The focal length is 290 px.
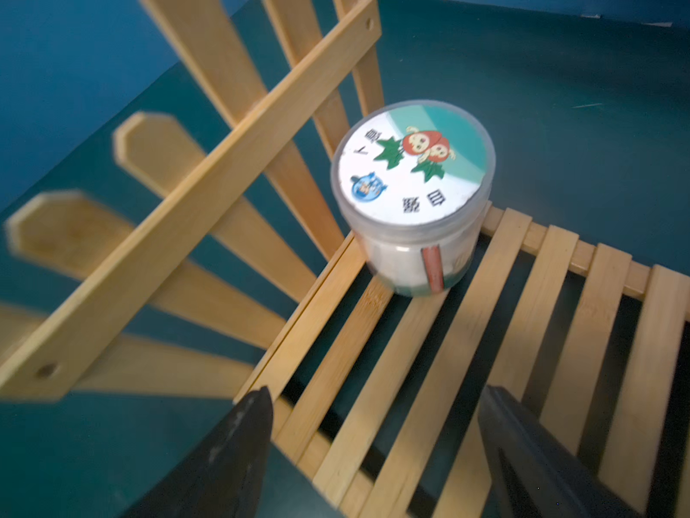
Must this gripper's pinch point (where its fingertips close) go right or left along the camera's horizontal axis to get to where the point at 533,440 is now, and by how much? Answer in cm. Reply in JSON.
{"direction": "right", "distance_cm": 3.6}

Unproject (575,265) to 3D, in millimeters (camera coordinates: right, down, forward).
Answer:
(157, 4, 184)

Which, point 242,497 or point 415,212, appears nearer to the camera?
point 242,497

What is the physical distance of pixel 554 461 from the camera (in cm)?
6.2

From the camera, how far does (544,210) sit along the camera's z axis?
220 millimetres

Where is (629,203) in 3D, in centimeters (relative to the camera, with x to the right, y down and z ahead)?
(22.3, -4.0, 20.5)

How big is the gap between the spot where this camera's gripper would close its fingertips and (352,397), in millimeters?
109

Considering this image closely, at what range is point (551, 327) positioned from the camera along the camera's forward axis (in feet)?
0.601

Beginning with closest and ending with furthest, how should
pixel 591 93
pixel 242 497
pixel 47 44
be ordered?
pixel 242 497, pixel 591 93, pixel 47 44

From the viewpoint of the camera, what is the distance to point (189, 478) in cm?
6.7

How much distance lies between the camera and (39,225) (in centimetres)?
9.3

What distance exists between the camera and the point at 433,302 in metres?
0.197

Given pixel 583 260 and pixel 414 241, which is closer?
pixel 414 241

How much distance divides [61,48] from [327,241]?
0.497m

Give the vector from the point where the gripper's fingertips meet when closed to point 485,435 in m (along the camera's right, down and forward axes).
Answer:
(0.039, 0.010, 0.000)

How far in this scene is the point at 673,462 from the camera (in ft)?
0.466

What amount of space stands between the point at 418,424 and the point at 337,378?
2.19 inches

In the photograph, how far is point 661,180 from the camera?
0.673 feet

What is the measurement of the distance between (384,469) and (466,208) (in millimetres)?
143

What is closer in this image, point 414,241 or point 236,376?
point 414,241

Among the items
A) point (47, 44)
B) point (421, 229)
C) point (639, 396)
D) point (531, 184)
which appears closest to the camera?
point (421, 229)

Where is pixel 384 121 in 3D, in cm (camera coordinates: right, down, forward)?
(2.2, -7.0, 15.3)

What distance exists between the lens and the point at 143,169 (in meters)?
0.106

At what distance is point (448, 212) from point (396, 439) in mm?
134

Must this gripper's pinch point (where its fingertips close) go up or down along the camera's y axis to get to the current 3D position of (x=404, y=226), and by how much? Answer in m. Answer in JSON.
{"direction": "up", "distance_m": 0.059}

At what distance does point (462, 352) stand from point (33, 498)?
31.9 cm

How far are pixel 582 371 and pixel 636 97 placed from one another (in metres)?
0.253
